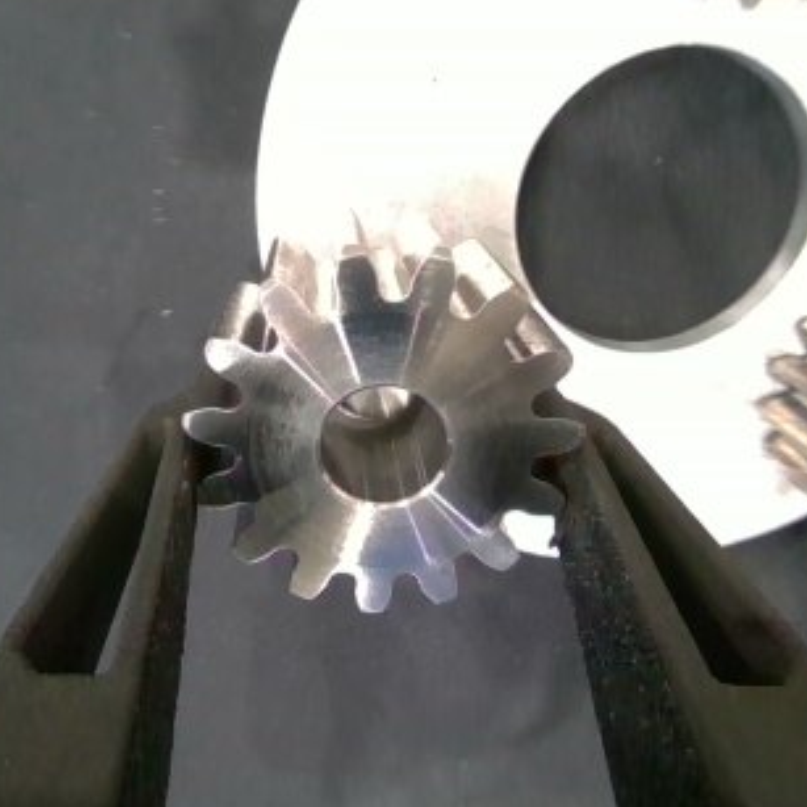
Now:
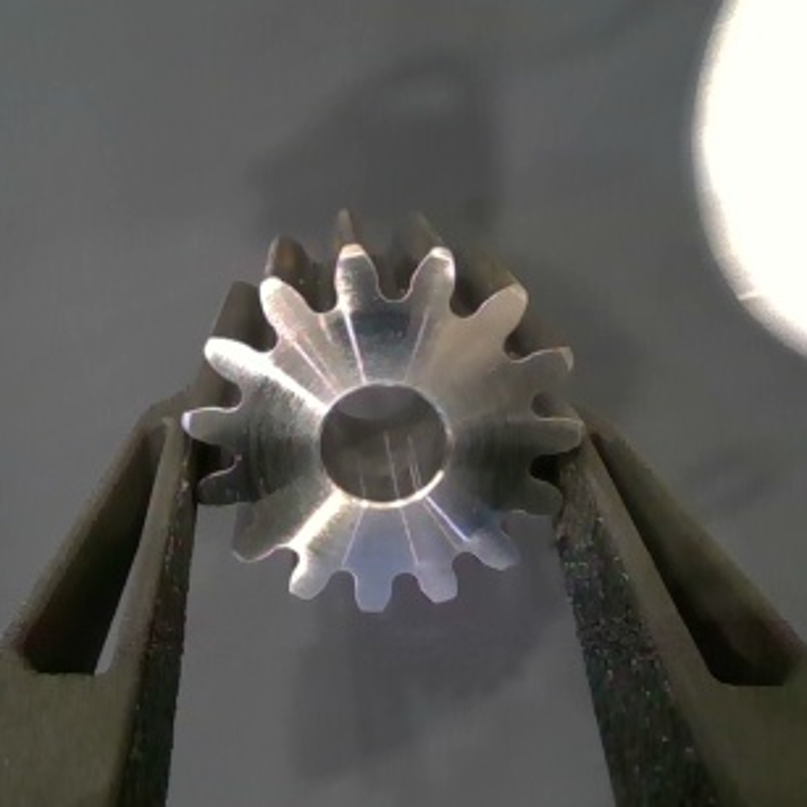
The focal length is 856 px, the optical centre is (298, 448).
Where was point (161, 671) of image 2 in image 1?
on the gripper
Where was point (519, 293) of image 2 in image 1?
moved
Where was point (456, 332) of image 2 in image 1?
moved
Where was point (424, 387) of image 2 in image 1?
moved
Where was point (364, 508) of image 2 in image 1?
moved
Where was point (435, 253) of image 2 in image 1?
moved
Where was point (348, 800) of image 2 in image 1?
out of view
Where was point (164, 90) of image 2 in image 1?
out of view
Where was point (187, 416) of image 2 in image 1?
on the gripper
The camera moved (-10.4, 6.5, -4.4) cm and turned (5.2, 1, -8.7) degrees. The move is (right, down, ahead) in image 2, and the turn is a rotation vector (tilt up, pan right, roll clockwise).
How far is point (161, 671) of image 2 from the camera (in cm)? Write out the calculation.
Same point in image 1: it moves with the camera, so can't triangulate
Depth ≈ 8.6 cm
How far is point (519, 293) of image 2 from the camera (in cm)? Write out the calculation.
Same point in image 1: it moved, so can't triangulate
Depth ≈ 10.2 cm
